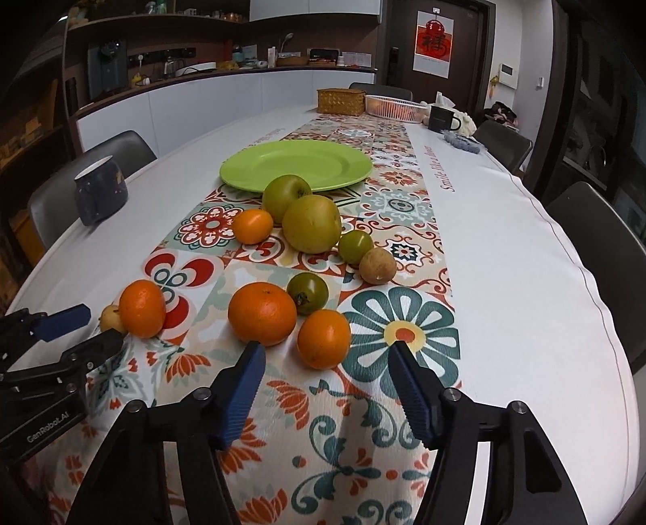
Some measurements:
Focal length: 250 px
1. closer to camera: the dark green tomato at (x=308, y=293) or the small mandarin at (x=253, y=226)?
The dark green tomato
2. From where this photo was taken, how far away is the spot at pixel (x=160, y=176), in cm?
Approx. 37 centimetres
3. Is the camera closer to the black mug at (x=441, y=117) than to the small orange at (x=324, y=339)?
No
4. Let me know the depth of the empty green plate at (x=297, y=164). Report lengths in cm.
Approx. 36 centimetres
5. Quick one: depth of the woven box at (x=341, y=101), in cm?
Approx. 74 centimetres
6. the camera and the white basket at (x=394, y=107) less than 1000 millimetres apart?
Yes
